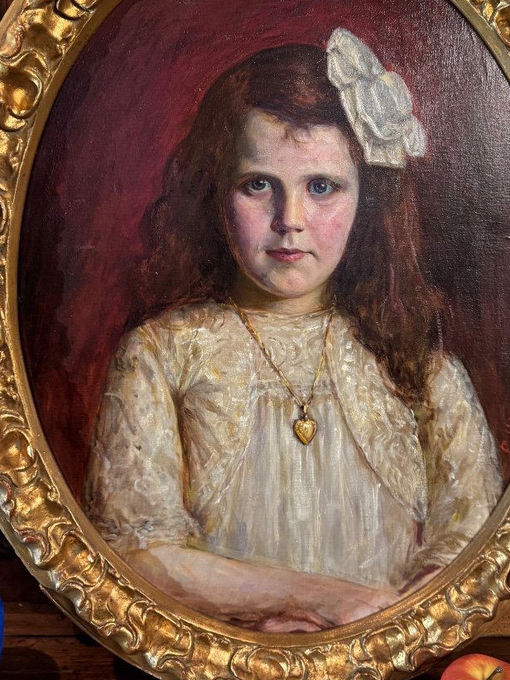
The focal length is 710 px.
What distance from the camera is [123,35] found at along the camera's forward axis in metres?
0.80

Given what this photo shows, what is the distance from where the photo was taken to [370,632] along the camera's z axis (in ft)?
2.83

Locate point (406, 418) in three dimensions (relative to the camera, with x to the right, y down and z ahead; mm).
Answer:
(183, 95, 868)

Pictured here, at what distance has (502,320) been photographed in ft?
2.80

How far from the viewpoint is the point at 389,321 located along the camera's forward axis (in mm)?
856

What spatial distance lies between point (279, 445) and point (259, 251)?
23cm

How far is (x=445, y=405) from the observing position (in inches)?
34.2

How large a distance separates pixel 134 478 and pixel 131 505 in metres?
0.03

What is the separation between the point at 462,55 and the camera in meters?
0.80

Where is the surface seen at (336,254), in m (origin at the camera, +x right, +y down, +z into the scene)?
(0.10, -0.10, 0.84)

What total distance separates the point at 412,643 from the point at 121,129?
0.69m

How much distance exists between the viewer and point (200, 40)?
800 mm

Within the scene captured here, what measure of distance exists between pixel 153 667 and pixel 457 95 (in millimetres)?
751

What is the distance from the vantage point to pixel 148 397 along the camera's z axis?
2.85 ft

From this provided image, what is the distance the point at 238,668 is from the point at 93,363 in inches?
15.4

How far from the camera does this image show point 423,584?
875 millimetres

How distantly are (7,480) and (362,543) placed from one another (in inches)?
16.6

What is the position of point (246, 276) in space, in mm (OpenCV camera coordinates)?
(-10, -76, 844)
